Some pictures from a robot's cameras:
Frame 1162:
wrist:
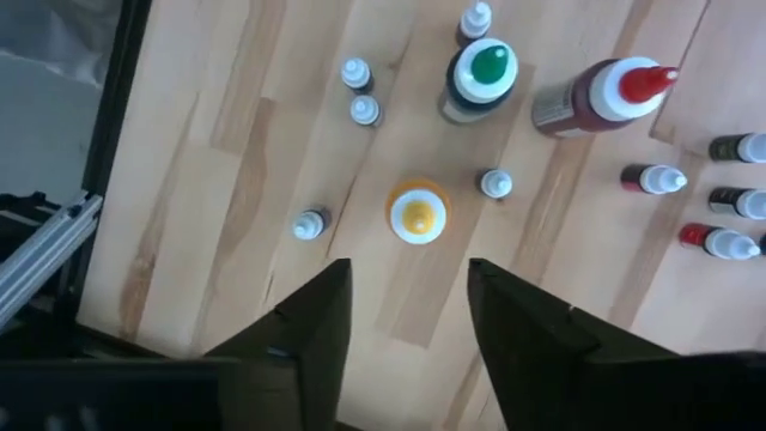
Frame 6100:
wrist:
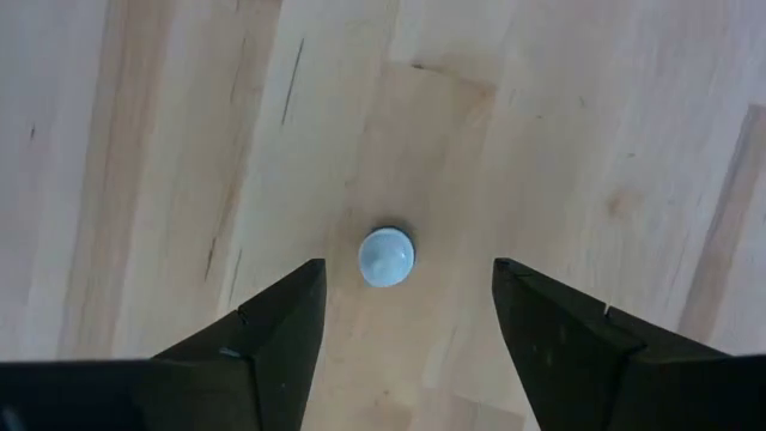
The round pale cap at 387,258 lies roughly 0.4 in from the fingertips.
